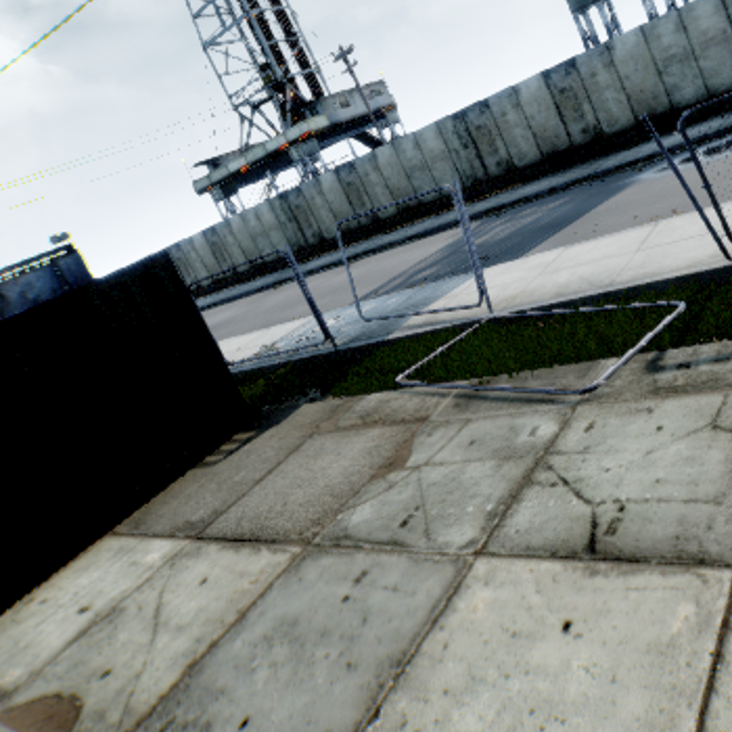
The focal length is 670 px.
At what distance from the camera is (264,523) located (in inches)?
297

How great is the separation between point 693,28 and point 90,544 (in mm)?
19419

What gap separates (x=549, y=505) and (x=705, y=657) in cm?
186

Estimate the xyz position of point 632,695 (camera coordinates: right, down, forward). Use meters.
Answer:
(1.34, 1.60, 3.52)

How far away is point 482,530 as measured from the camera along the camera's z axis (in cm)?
543

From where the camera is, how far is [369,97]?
44084mm

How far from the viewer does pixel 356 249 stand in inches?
1086

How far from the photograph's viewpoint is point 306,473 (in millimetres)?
8226

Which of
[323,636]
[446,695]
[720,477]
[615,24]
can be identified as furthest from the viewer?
[615,24]

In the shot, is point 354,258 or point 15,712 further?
point 354,258

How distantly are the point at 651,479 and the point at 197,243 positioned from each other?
35.7 m

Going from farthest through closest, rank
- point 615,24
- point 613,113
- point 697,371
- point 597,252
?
point 615,24 > point 613,113 > point 597,252 > point 697,371

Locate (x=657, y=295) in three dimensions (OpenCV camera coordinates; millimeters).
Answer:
(3731, -895, 8124)

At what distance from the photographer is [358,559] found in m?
5.98

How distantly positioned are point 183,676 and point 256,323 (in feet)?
56.8

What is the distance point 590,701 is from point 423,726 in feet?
3.18

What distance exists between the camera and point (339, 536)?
6.50 meters

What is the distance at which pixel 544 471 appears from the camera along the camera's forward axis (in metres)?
5.70

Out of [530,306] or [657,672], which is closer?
[657,672]

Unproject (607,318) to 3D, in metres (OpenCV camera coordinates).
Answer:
(3.02, -0.60, 8.06)

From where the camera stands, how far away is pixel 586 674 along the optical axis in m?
3.78

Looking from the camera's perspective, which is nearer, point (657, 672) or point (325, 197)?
point (657, 672)

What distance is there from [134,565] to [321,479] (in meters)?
2.22
